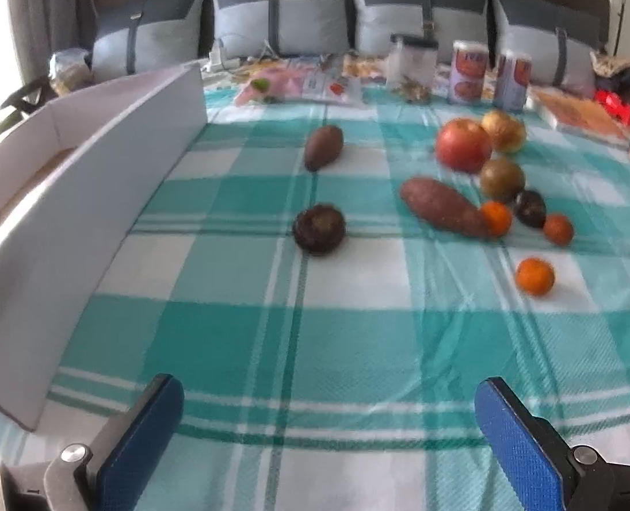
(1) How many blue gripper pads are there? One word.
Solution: Two
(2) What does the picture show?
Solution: It shows a gripper facing assorted fruit and vegetables on a checked tablecloth.
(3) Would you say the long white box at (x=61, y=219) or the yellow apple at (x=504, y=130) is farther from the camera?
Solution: the yellow apple
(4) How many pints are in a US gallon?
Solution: There are eight pints in a US gallon.
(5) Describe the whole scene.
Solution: Various fruits and vegetables are spread over a teal and white checked cloth, with a white box along the left side. Containers, packets and other clutter sit at the far end, in front of a row of grey cushions. A gripper's two blue-padded fingers reach in from the bottom.
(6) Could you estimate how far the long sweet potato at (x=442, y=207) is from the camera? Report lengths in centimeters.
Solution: 28.6 centimeters
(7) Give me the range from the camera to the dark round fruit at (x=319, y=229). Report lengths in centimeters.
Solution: 27.7 centimeters
